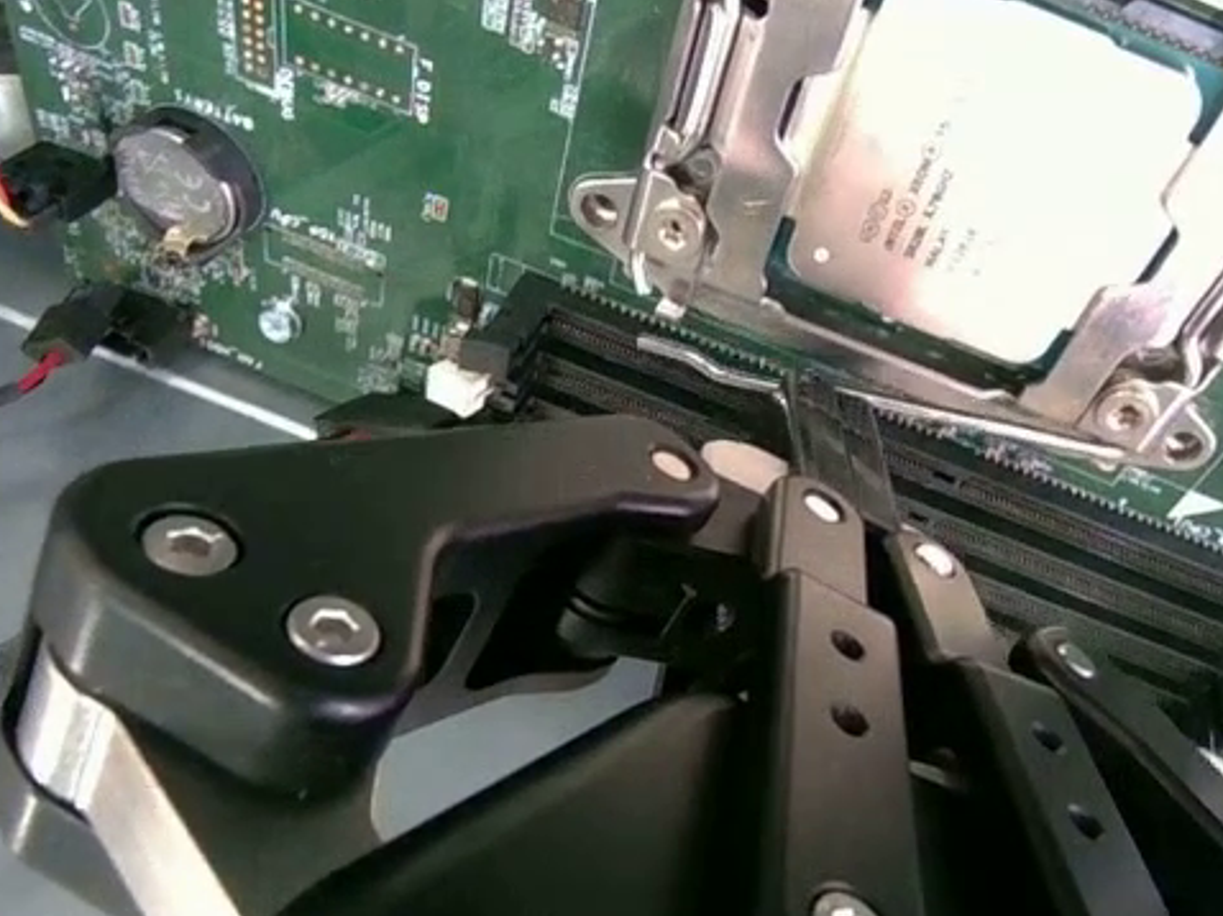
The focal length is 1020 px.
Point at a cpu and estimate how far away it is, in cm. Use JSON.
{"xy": [994, 170], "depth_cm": 12.3}
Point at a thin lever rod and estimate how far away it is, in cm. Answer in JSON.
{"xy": [704, 362], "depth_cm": 15.9}
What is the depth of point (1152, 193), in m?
0.12
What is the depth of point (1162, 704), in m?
0.18
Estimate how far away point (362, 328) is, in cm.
17.7
